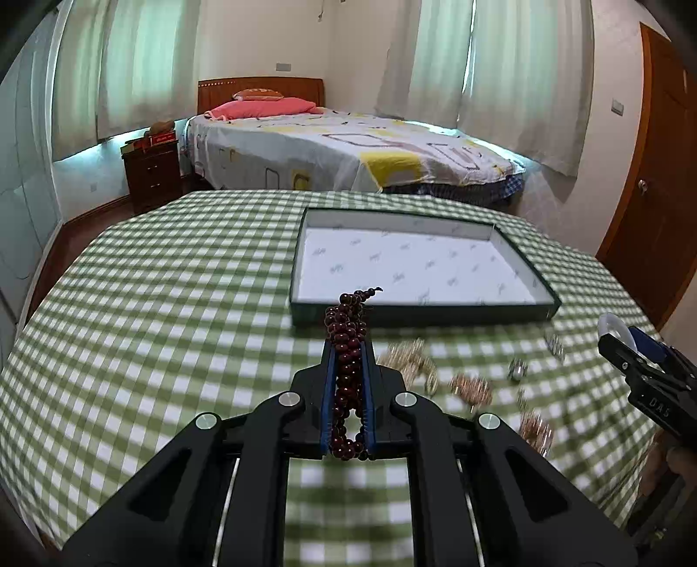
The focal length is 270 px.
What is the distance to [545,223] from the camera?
1414mm

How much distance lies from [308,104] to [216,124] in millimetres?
984

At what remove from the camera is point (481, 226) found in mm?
423

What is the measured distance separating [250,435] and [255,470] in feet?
0.041

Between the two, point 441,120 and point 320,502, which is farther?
point 441,120

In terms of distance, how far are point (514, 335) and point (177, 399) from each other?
345 millimetres

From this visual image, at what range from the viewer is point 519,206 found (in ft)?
4.978

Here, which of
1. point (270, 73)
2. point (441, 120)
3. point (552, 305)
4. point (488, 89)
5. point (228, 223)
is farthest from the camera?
point (270, 73)

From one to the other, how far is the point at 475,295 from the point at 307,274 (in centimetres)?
20.9

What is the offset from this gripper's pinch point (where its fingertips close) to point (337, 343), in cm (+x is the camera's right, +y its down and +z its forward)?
(-0.5, -0.7, -1.3)

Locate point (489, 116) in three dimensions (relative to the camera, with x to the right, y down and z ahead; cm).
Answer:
(92.1, -107.2, 133.2)

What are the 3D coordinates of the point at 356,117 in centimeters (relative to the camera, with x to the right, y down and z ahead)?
(6.2, -130.3, 185.3)

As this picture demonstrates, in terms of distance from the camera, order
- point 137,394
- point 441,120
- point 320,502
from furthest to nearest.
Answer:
point 441,120
point 137,394
point 320,502

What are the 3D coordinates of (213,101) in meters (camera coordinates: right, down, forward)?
(-1.170, -1.552, 1.724)

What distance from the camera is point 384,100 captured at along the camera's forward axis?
1.873m

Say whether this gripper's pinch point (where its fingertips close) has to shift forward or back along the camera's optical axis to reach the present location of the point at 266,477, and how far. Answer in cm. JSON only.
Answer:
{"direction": "back", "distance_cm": 8.5}

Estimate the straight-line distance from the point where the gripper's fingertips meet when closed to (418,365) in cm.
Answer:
11.2

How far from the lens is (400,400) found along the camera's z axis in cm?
7.4

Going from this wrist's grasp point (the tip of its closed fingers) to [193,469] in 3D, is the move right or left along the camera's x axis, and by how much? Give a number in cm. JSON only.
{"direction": "left", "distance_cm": 3.6}

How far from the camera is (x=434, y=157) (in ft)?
2.501

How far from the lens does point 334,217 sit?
403 millimetres

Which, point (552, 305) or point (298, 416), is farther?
point (552, 305)

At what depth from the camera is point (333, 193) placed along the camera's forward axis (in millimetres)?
544

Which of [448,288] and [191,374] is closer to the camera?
[191,374]

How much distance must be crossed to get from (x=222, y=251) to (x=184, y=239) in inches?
3.50

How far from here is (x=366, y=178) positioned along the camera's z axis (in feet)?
1.940

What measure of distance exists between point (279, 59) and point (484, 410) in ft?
9.814
